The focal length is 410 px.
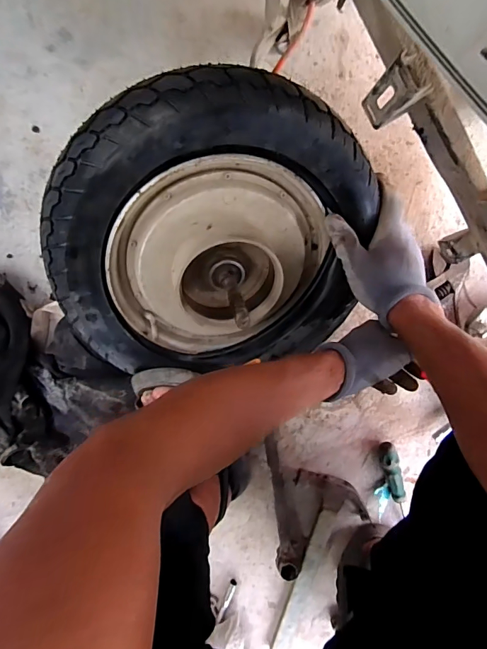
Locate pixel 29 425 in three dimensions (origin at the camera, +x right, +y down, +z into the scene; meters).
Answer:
(-0.320, 0.151, 0.616)

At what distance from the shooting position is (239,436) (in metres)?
0.342

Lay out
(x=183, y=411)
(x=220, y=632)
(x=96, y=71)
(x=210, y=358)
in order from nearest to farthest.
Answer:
(x=183, y=411), (x=210, y=358), (x=96, y=71), (x=220, y=632)

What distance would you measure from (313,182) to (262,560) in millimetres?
592

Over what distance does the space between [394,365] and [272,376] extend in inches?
5.96

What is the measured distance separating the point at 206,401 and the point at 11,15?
0.660 meters

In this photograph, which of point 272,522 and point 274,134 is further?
point 272,522

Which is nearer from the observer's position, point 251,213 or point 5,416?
point 251,213

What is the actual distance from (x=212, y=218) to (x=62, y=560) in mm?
339

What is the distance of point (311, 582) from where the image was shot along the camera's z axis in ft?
2.163

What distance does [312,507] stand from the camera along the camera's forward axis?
663 millimetres

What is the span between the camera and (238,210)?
44.4 centimetres

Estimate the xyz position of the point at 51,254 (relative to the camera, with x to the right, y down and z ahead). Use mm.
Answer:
(-206, -76, 442)

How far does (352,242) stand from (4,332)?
0.497 meters

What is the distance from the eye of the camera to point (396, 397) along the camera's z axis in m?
0.627

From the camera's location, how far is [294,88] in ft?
1.293

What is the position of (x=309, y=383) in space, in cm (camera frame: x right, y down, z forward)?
(6.4, 5.7, 40.1)

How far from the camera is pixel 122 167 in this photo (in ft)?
1.313

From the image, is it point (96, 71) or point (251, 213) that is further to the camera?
point (96, 71)

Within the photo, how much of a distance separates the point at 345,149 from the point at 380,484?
0.496 m

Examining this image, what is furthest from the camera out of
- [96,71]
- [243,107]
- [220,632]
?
[220,632]

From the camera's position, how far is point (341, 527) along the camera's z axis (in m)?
0.668

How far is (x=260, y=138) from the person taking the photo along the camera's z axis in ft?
1.324
